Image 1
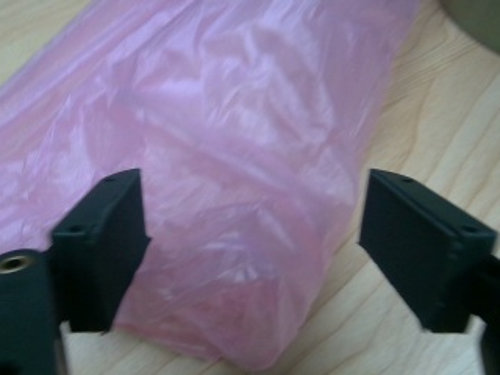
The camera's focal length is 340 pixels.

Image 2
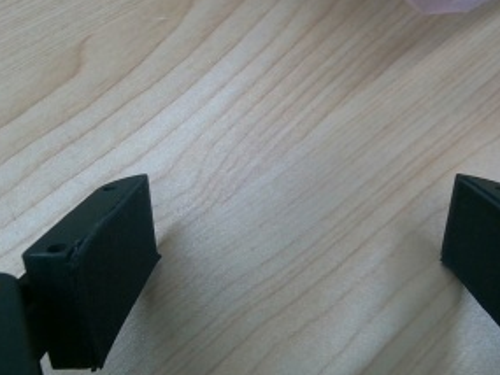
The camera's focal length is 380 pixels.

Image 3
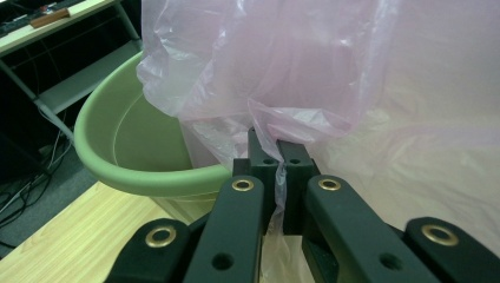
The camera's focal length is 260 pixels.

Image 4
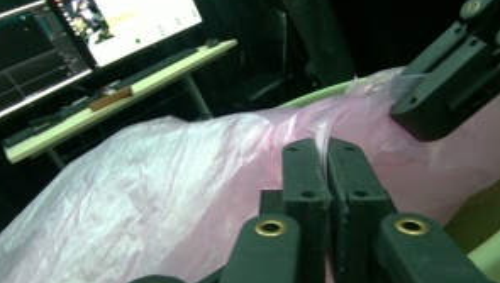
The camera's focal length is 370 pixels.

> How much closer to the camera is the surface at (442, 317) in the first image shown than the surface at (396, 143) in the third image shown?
3.7 centimetres.
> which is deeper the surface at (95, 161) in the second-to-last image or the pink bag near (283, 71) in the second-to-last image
The surface at (95, 161) in the second-to-last image.
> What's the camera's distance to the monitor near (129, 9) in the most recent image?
Roughly 183.6 centimetres.
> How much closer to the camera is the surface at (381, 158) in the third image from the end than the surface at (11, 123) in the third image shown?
126.2 centimetres.
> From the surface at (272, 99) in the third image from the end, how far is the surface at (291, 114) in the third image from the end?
Roughly 0.9 centimetres.
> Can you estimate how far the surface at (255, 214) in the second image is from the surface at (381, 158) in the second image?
Roughly 4.4 centimetres.
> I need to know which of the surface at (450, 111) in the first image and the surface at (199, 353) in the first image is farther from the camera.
The surface at (450, 111) in the first image.
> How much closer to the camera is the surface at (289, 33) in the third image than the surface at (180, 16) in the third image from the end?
3.9 centimetres.
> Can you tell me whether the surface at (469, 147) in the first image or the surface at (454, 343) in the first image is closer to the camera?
The surface at (454, 343) in the first image.
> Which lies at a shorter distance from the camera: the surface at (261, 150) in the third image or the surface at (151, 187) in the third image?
The surface at (261, 150) in the third image.
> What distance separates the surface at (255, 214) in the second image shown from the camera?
Roughly 11.3 centimetres.
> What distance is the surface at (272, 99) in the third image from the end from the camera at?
Roughly 13.2 centimetres.
